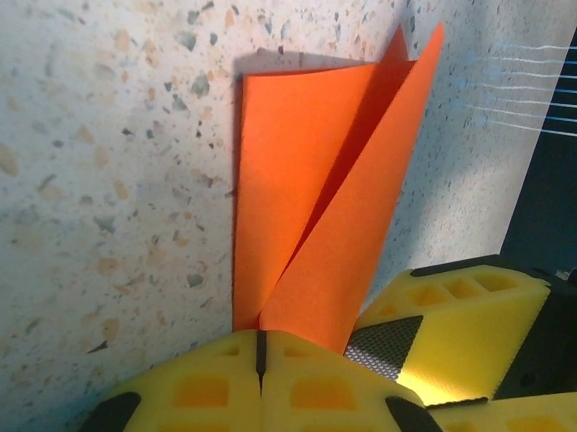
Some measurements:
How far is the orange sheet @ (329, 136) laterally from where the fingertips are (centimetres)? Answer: right by 1.5 cm
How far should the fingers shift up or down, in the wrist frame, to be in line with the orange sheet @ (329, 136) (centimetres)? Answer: up by 4.6 cm
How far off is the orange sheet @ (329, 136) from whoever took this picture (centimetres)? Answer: 9.2 cm
